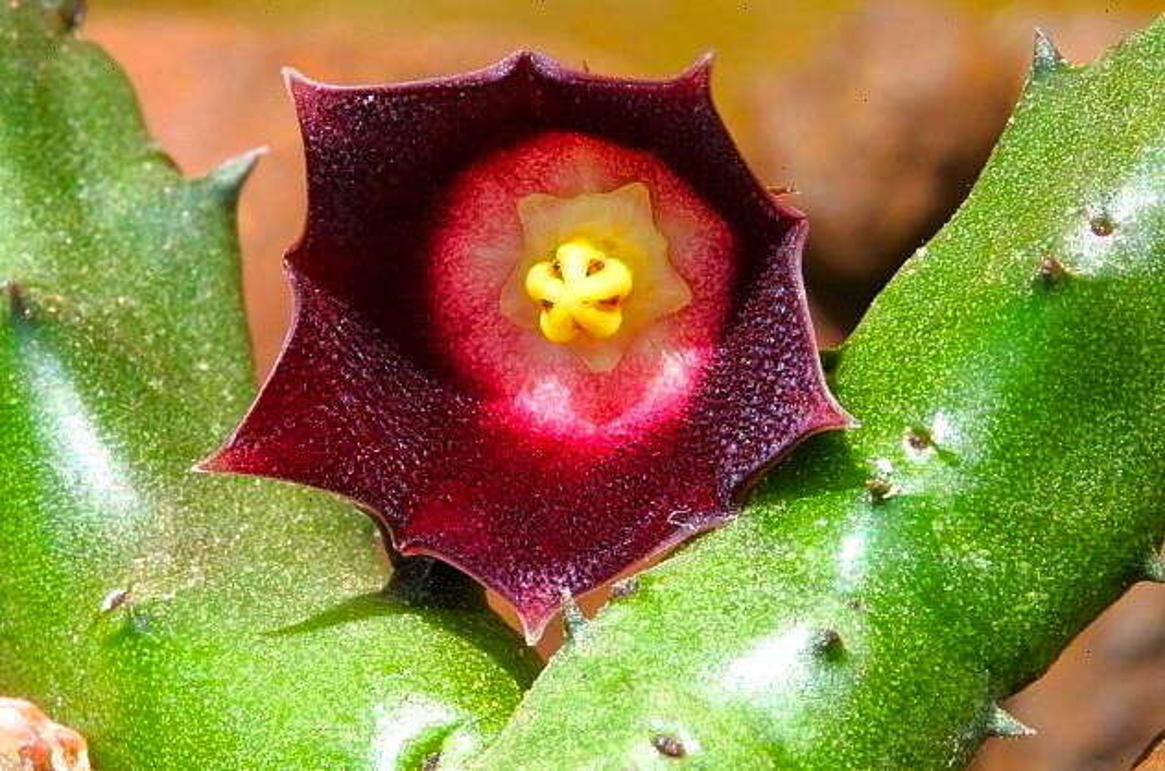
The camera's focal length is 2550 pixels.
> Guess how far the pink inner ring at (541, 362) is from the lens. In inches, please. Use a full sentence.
In camera coordinates, the pink inner ring at (541, 362) has a depth of 4.5in.
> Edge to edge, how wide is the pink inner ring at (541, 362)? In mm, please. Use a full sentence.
A gripper closing on the pink inner ring at (541, 362) needs an opening of about 14mm.
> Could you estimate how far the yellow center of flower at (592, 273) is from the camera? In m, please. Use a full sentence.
The distance from the camera to the yellow center of flower at (592, 273) is 0.114m.
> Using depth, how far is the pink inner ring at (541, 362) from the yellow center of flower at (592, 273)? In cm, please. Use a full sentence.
distance from the pink inner ring at (541, 362) to the yellow center of flower at (592, 273) is roughly 0.5cm
